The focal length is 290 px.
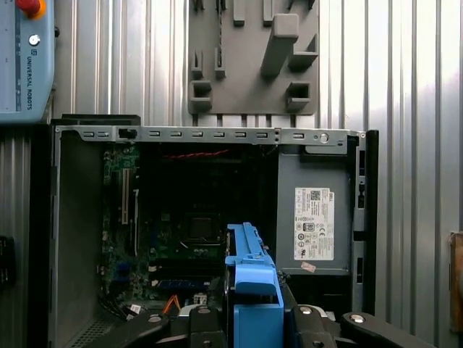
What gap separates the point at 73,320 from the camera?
0.371 metres

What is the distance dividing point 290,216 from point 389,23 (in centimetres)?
38.6

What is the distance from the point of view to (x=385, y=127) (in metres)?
0.462

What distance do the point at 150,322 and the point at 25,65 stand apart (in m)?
0.481

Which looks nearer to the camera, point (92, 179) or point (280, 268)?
point (280, 268)

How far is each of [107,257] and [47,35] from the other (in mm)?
348

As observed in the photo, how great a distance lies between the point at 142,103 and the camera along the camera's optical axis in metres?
0.463

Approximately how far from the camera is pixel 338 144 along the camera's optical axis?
0.294 meters

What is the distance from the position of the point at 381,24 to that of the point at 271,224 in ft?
1.246

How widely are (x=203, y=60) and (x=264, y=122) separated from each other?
0.138 meters

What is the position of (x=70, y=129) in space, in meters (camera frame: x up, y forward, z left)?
(0.050, 0.296, 0.168)

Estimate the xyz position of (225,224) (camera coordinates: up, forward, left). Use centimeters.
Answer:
(-7.2, 44.6, 1.0)

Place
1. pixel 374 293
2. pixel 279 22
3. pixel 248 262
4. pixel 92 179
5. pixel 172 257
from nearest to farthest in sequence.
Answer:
pixel 248 262 → pixel 374 293 → pixel 279 22 → pixel 92 179 → pixel 172 257

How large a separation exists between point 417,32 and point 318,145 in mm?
341

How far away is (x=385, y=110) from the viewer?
0.463 metres

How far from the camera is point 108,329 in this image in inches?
15.51

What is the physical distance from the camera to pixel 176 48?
0.464 metres

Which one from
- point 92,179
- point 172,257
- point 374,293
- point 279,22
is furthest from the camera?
point 172,257

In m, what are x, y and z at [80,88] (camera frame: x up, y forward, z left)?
(0.144, 0.464, 0.248)

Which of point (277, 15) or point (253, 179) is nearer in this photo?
point (277, 15)

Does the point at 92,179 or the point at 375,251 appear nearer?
the point at 375,251

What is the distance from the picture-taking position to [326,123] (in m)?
0.462

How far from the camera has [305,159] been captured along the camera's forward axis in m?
0.305
